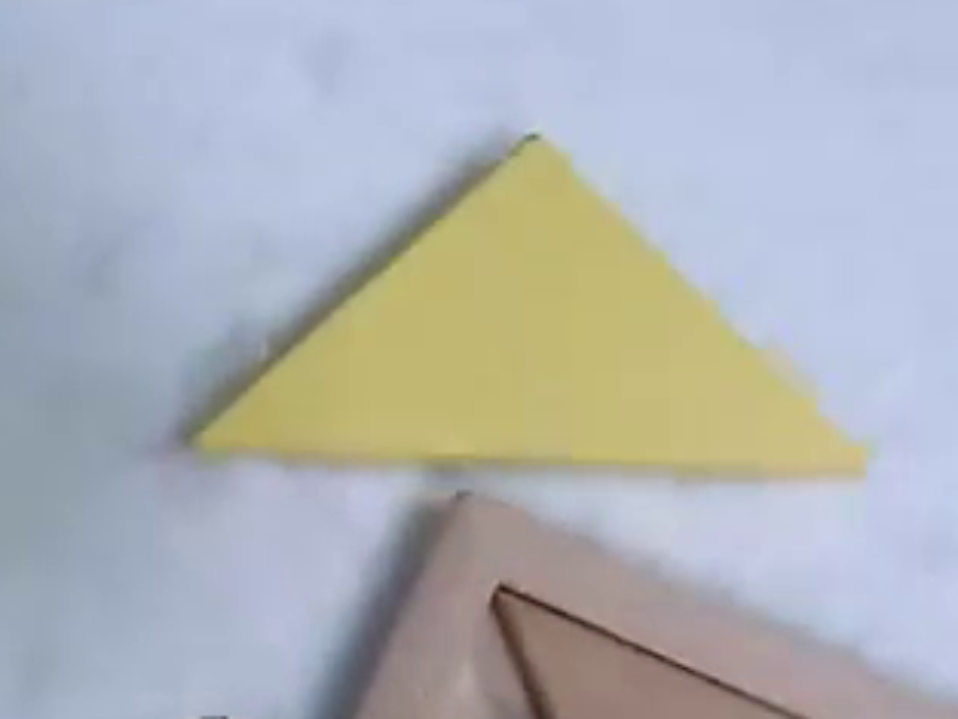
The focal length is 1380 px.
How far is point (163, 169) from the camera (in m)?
0.200
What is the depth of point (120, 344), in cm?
19.5
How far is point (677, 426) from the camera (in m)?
0.188
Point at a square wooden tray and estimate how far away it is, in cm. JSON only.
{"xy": [442, 699], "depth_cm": 18.7}
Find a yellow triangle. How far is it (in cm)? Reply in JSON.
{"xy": [543, 347], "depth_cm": 18.9}
